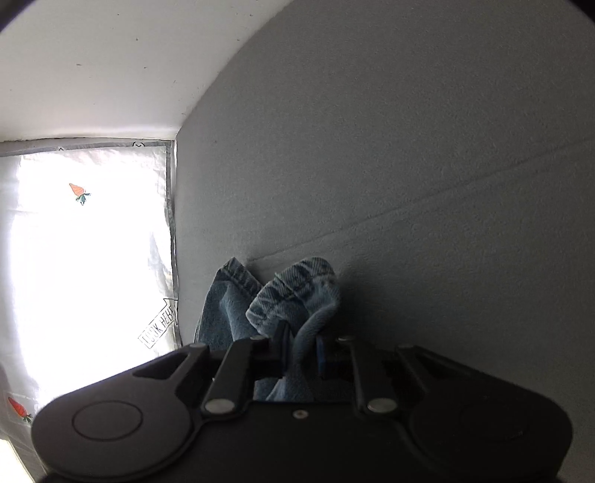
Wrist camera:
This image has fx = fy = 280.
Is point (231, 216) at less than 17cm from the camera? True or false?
false
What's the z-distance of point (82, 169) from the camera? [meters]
0.406m
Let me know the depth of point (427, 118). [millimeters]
113mm
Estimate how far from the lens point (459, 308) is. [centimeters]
11.2cm
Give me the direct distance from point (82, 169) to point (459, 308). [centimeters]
63.1cm
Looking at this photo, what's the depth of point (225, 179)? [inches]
11.9in
